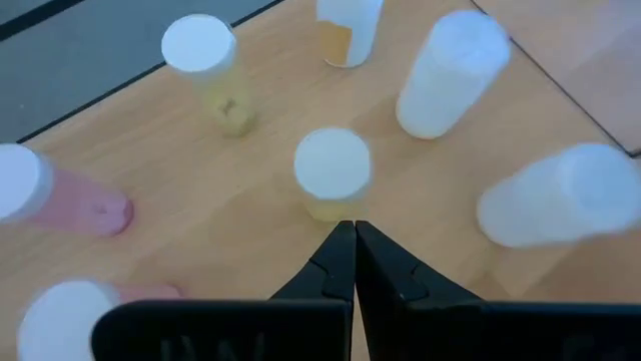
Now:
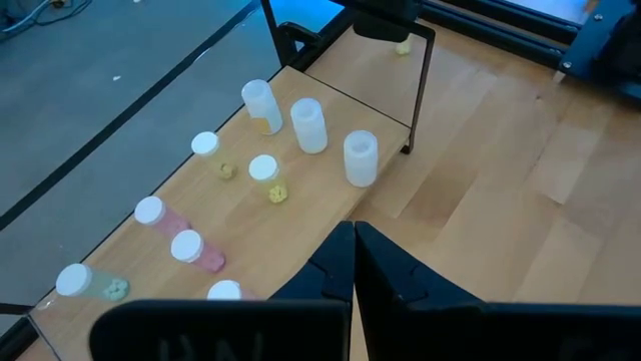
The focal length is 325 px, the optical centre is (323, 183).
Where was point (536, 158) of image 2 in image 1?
out of view
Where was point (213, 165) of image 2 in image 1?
[206, 99]
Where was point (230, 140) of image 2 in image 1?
[257, 55]
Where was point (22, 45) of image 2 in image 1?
out of view
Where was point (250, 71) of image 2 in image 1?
out of view
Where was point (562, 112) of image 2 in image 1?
out of view
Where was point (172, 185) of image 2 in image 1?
[119, 109]
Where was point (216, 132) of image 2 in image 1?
[235, 27]
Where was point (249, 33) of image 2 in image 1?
out of view
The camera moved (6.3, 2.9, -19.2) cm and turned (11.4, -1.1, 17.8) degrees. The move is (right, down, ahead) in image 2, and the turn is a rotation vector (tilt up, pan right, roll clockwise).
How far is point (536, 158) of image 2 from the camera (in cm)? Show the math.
In image 1: out of view, so can't triangulate
Depth by eye: about 38.9 cm
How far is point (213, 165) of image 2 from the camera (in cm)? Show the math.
In image 1: (206, 99)
Lens distortion: small
With the camera's turn undone = (206, 99) rotated by (-11.4, 1.1, -17.8) degrees = (205, 202)
Shift in y = 202 - 165 = 37 px
Pixels from centre = 202 - 183 = 19 px
Depth = (focal length * move down - pixels from centre * move ahead) / shift = (325 * 2.9 - 19 * (-19.2)) / 37 = (942.5 - (-364.8)) / 37 = 1307.3 / 37 = 35.3 cm
